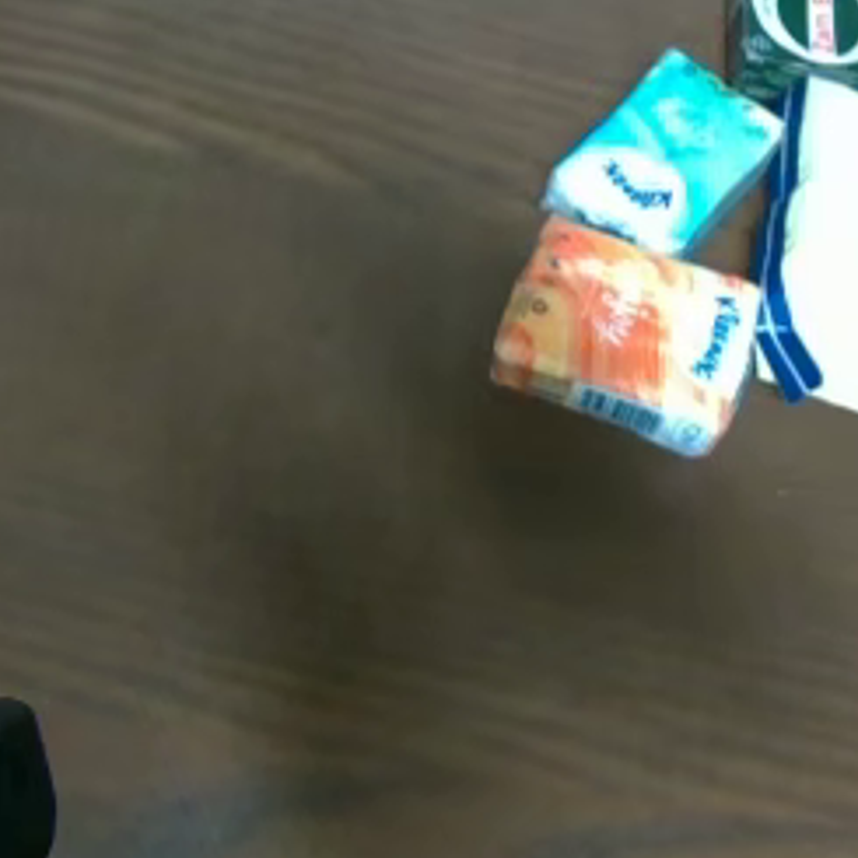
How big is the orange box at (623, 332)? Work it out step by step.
Real size ≈ 7.5 cm
Endpoints: (513, 291), (745, 379)
Size in the image = √((745 - 513)² + (379 - 291)²) = 248 px
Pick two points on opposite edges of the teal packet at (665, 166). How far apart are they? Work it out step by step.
Real size ≈ 4.9 cm
Endpoints: (610, 117), (720, 214)
Size in the image = √((720 - 610)² + (214 - 117)²) = 147 px
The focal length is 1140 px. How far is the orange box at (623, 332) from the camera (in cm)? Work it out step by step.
Distance from the camera = focal length · real size / size in the image = 1140 · 7.5 / 248 = 34.5 cm
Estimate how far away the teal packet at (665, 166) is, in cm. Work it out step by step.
Distance from the camera = focal length · real size / size in the image = 1140 · 4.9 / 147 = 38.0 cm
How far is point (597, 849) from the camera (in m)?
0.304
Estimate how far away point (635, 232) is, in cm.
36.4
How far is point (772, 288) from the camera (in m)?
0.359
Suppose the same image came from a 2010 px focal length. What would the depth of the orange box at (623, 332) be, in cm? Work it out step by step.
Distance from the camera = focal length · real size / size in the image = 2010 · 7.5 / 248 = 60.8 cm
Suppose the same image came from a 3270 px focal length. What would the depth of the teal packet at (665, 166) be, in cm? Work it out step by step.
Distance from the camera = focal length · real size / size in the image = 3270 · 4.9 / 147 = 109.0 cm
